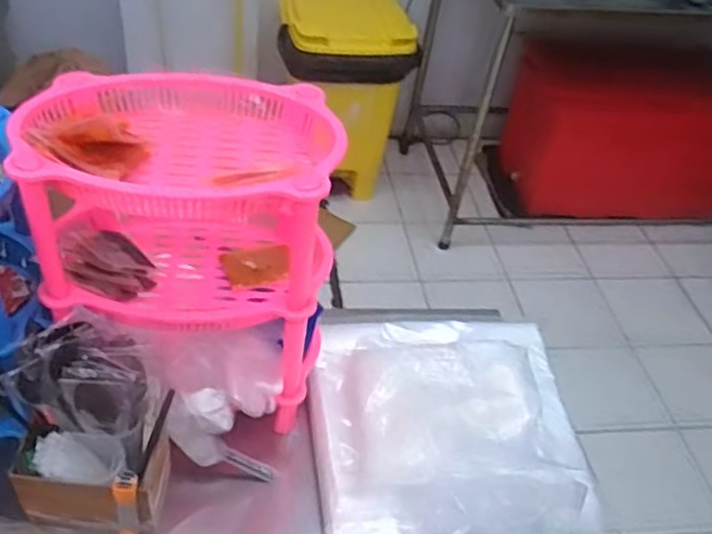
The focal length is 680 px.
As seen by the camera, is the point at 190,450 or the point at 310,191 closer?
the point at 310,191

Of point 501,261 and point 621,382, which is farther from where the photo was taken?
point 501,261

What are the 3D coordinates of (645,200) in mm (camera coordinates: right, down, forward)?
(1014, -231, 2488)

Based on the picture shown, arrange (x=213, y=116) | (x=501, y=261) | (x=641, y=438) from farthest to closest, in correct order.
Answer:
(x=501, y=261), (x=641, y=438), (x=213, y=116)

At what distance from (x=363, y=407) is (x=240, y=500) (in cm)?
17.1

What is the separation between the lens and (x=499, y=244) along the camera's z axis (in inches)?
91.82

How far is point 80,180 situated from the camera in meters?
0.53

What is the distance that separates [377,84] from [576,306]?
0.96m

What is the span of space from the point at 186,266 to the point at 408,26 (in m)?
1.55

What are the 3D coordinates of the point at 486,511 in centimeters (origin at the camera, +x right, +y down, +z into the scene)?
(12.7, 24.1, 67.0)

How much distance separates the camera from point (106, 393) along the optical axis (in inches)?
23.38

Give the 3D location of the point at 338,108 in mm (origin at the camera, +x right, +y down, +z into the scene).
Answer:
(-58, -492, 2140)

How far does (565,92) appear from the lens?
2279 mm

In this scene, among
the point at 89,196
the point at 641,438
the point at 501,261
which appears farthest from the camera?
the point at 501,261

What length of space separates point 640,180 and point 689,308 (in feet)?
1.58

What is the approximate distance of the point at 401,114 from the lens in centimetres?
255.6

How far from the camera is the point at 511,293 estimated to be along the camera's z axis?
228.0 centimetres

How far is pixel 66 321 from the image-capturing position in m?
0.61

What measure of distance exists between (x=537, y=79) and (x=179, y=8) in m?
1.16

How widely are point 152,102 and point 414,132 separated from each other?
2002mm

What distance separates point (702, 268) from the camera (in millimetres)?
2365

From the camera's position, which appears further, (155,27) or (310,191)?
(155,27)

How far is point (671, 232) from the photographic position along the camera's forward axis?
2474 millimetres
